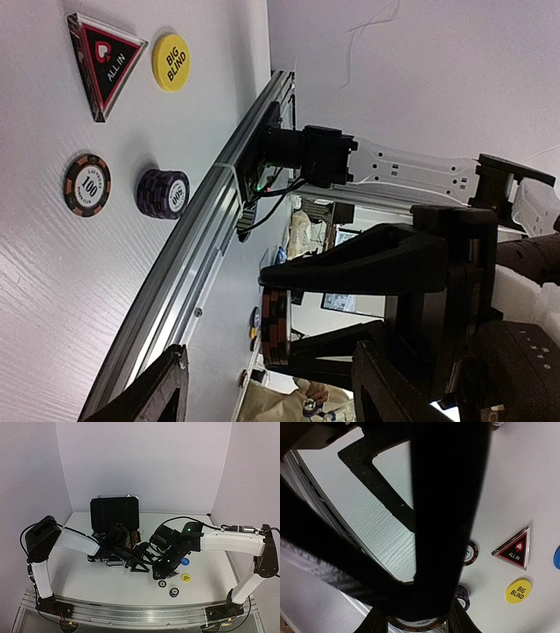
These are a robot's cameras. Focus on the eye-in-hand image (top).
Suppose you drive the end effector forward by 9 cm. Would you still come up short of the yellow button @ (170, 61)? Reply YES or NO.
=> YES.
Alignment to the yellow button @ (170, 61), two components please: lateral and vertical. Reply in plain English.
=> 8.4 cm left and 10.2 cm up to line up with the yellow button @ (170, 61).
